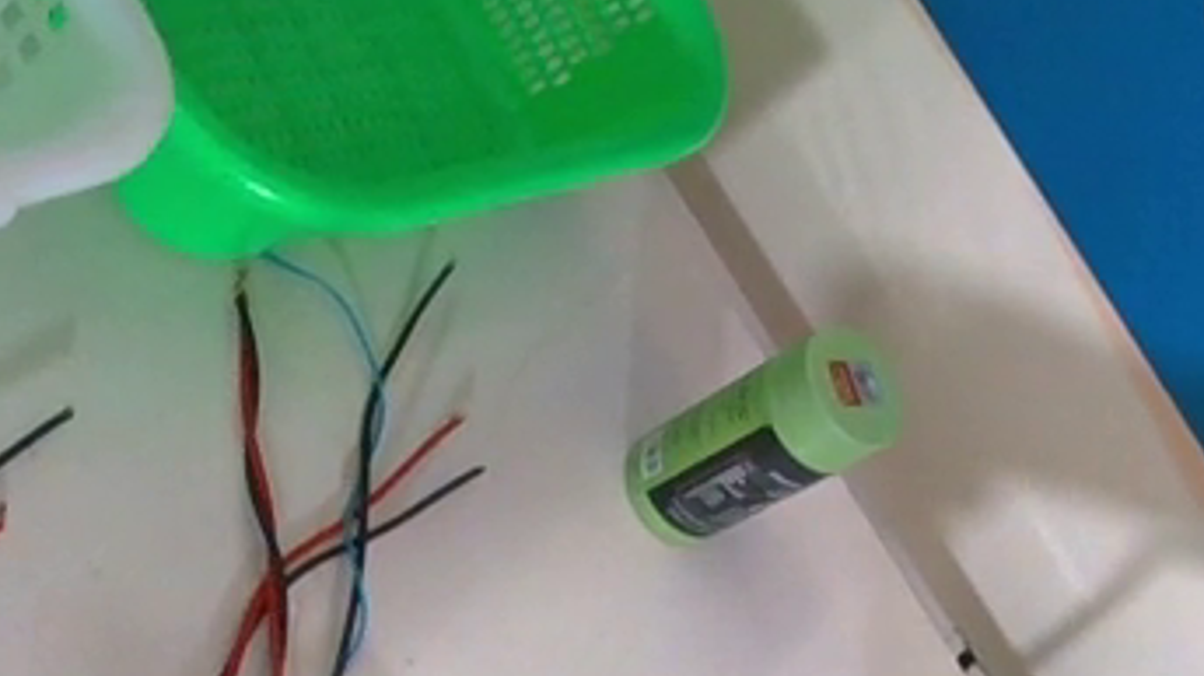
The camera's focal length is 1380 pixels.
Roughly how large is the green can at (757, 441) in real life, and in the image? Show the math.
Physical size ≈ 11.7 cm
Edges: (634, 509), (890, 369)
Apparent size = √((890 − 634)² + (509 − 369)²) = 292 px
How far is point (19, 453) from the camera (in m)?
0.40
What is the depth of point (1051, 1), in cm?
61.2
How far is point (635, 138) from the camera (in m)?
0.51
